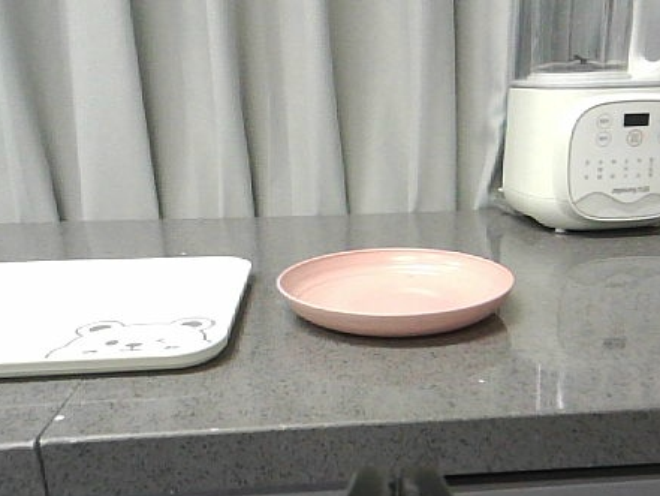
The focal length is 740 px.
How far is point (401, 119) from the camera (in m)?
1.01
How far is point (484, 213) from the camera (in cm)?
102.2
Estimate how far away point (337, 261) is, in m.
0.70
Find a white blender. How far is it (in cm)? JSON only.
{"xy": [599, 135], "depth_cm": 81.7}
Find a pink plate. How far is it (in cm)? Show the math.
Location: (392, 291)
Edges: (282, 292), (506, 292)
Apparent span = 506 - 282 = 224 px
True span ~ 18.8 cm
Distance = focal length * true span / apparent span = 740 * 18.8 / 224 = 62.1 cm
